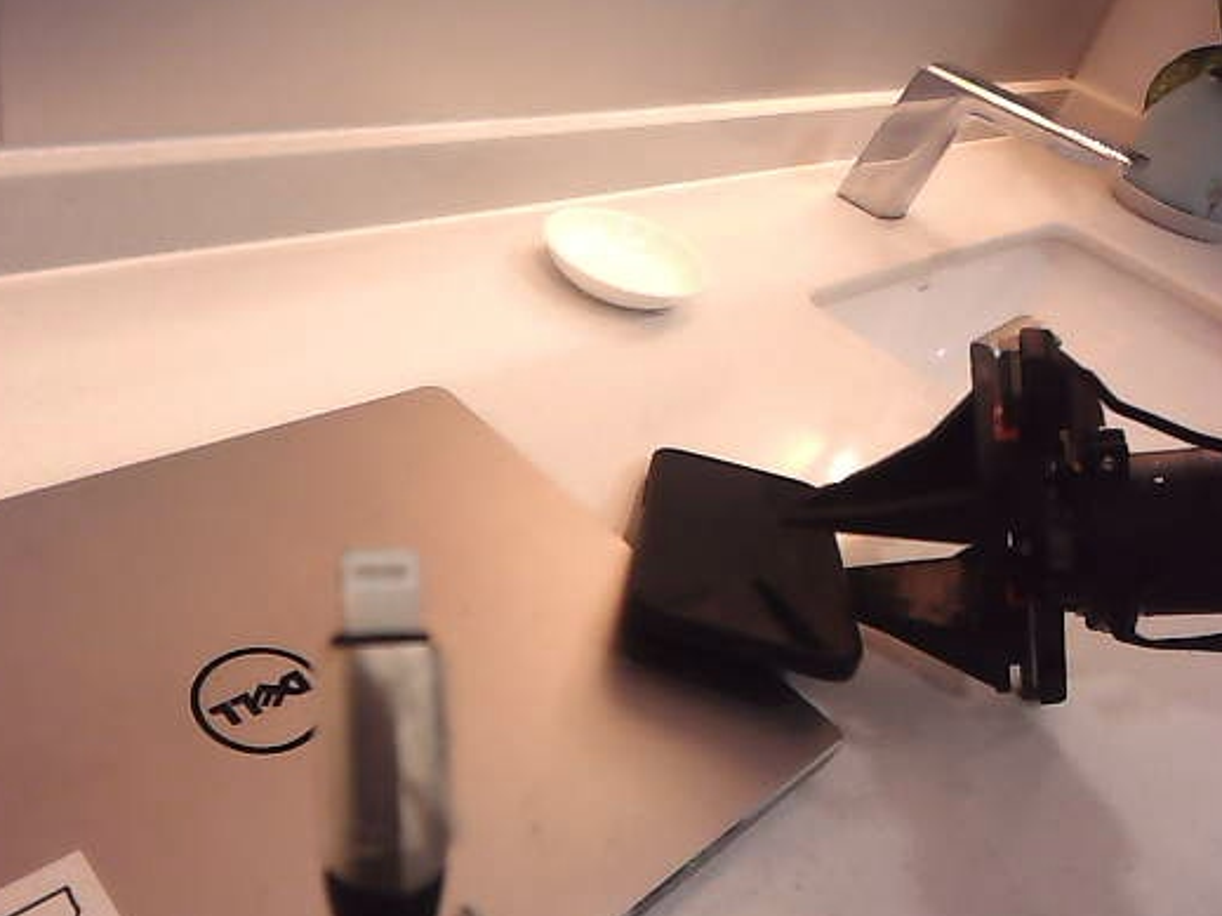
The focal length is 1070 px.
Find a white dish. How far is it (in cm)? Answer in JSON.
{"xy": [625, 257], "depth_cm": 65.8}
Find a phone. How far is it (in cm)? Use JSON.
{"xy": [735, 571], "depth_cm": 40.1}
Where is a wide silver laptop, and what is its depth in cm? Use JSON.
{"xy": [97, 662], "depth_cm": 31.3}
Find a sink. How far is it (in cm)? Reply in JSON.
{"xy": [1025, 307], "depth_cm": 79.5}
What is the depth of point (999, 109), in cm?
75.8
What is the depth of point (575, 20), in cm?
64.6
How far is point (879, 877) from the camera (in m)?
0.35
